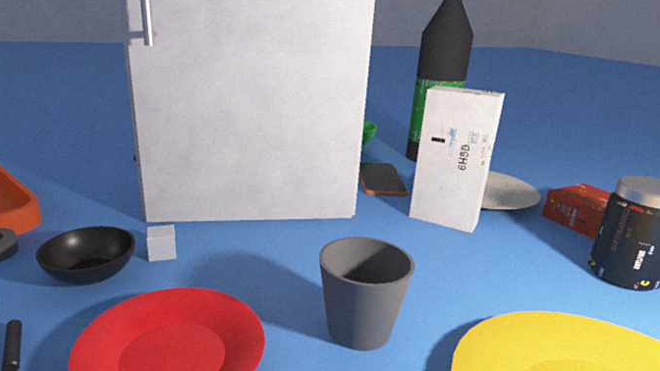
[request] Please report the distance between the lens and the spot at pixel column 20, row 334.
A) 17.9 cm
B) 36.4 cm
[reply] B
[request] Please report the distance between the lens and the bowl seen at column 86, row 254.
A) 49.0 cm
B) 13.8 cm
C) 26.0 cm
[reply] A
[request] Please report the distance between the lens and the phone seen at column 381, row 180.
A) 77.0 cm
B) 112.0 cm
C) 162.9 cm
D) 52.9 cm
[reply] A
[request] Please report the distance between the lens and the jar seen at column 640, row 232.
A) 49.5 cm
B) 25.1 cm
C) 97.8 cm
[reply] A
